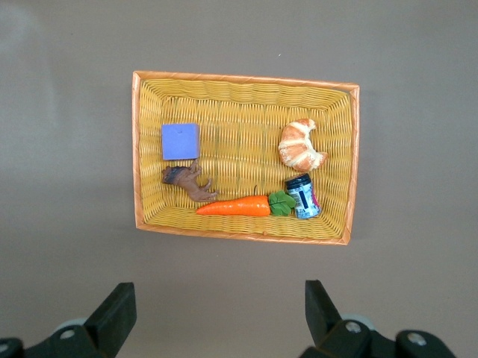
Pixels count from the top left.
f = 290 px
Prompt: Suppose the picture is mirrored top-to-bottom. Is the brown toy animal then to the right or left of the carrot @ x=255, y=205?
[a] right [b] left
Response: b

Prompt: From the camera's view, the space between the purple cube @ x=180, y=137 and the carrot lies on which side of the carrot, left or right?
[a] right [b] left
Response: b

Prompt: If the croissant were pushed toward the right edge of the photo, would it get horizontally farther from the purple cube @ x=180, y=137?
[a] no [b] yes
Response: b

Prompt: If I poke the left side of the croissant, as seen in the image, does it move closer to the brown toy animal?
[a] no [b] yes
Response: a

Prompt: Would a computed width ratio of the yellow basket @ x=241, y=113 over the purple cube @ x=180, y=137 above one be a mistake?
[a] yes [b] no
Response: b

